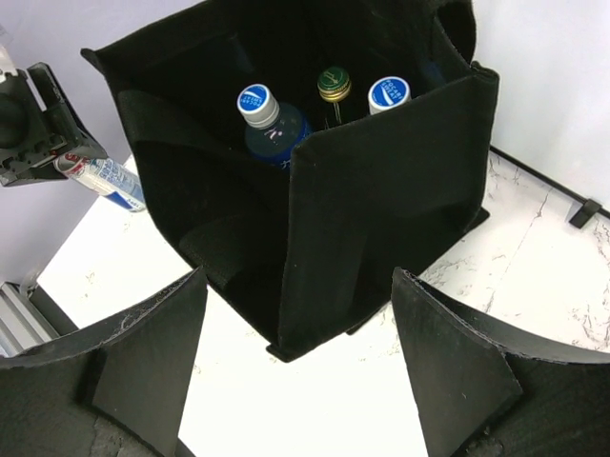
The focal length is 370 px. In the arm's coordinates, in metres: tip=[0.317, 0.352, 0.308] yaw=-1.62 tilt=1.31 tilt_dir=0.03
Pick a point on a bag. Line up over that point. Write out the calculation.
Bag: at (381, 190)
Where the gripper would land: (384, 354)
Gap right in the image: about 0.031 m
Gap up in the image: about 0.082 m
Image right, in the arm's axes = (cos(yaw), sin(yaw)) = (cos(-1.62), sin(-1.62)) = (-0.049, -0.999)
Image up, in the arm's axes = (-sin(yaw), cos(yaw)) = (0.999, -0.049)
Move = gap right * image right + gap up * image up = 0.031 * (-0.049, -0.999) + 0.082 * (0.999, -0.049) = (0.080, -0.035) m
Goal = tip + move = (0.317, 0.352) + (0.080, -0.035) = (0.397, 0.317) m
Distance to move = sqrt(0.080^2 + (-0.035)^2) = 0.087 m
Lined up already (within 0.02 m)? 0.087 >= 0.02, so no
